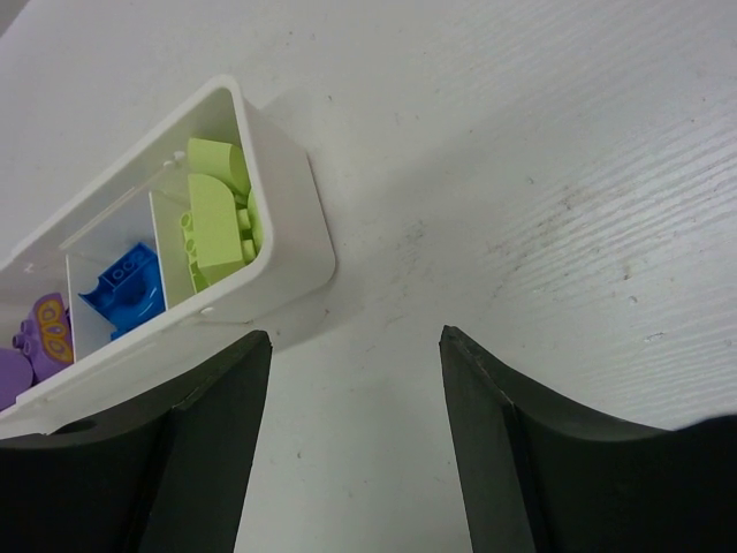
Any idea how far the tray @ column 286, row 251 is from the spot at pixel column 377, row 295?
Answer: 2.1 in
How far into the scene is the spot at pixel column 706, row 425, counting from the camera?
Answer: 1.4 in
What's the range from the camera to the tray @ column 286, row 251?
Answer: 7.1 in
